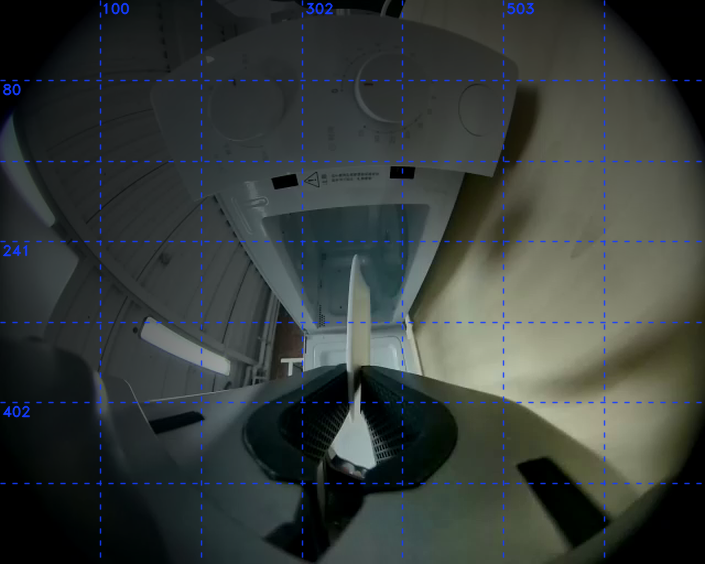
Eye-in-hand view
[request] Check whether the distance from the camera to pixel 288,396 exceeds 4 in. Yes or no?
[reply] No
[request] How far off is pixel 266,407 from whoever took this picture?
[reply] The depth is 2.0 in.
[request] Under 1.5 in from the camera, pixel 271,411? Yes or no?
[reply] No
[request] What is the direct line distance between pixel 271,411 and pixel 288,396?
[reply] Straight line: 0.4 in.
